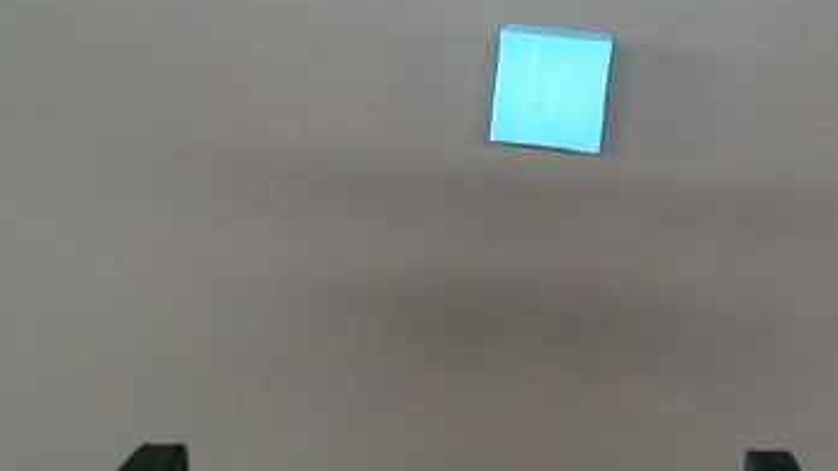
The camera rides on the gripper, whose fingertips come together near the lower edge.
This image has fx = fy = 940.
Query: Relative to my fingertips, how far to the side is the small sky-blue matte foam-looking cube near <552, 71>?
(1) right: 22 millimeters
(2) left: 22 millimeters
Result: 1
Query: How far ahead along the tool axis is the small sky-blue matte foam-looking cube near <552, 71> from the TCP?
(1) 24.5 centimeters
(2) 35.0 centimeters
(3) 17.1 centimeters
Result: 2
